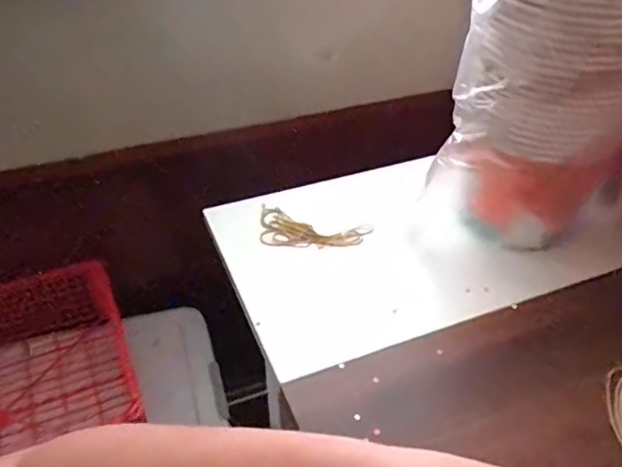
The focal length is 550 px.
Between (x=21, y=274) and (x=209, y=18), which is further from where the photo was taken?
(x=21, y=274)

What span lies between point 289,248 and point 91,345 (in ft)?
2.020

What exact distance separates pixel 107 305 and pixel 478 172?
2.495 feet

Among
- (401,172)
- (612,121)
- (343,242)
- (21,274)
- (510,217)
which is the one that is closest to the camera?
(612,121)

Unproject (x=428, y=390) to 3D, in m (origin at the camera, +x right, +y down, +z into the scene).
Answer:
(0.109, 0.145, 0.509)

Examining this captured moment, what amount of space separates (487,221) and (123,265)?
2.224 feet

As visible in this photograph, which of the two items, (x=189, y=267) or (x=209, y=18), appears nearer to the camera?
(x=209, y=18)

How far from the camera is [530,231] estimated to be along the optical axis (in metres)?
0.611

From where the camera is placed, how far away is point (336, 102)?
1097 mm

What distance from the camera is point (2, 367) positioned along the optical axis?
39.73 inches

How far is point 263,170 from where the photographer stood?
106.9 cm

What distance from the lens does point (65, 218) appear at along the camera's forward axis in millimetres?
855

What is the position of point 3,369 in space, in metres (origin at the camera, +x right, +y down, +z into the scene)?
(-0.566, 0.251, 1.012)

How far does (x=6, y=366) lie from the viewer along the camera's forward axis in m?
1.012

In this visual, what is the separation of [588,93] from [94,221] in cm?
72.8

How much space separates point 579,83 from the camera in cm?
51.0

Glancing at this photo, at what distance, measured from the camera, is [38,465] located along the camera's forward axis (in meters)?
0.278

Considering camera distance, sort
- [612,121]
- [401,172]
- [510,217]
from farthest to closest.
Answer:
[401,172], [510,217], [612,121]

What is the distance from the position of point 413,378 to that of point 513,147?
247 mm

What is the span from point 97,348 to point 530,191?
2.848 feet

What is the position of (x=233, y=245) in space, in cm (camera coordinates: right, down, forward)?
(-9.0, 1.3, 64.0)

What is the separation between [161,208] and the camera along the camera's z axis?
0.962 m

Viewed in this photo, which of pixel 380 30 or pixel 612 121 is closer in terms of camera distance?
pixel 612 121
